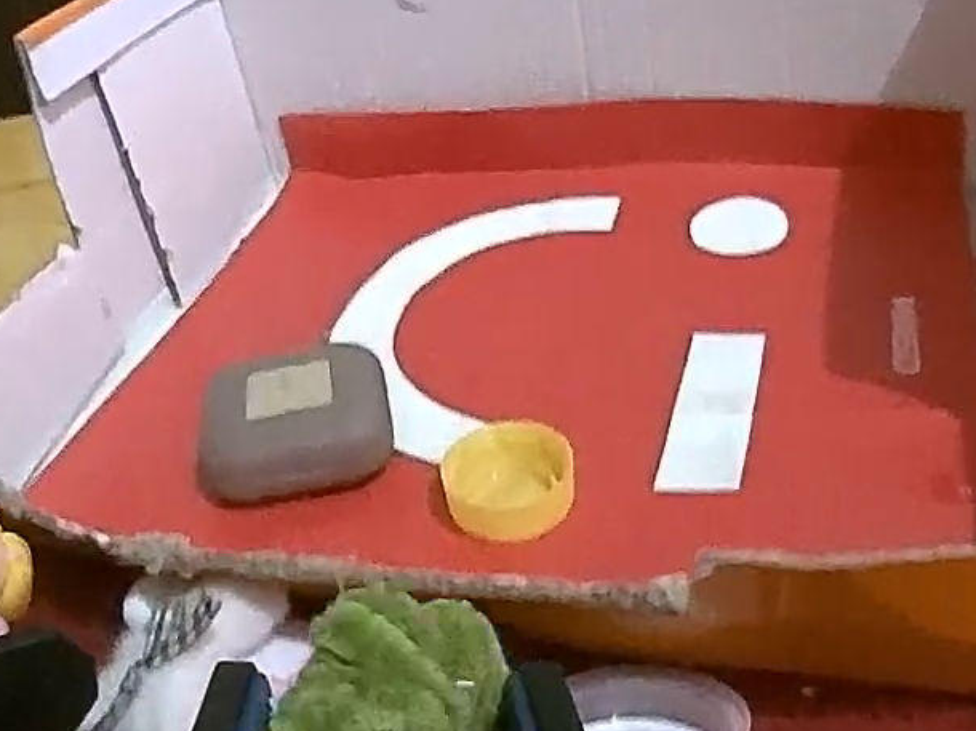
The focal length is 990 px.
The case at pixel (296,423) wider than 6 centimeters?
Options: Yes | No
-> No
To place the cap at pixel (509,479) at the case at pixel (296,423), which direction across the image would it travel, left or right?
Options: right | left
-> left
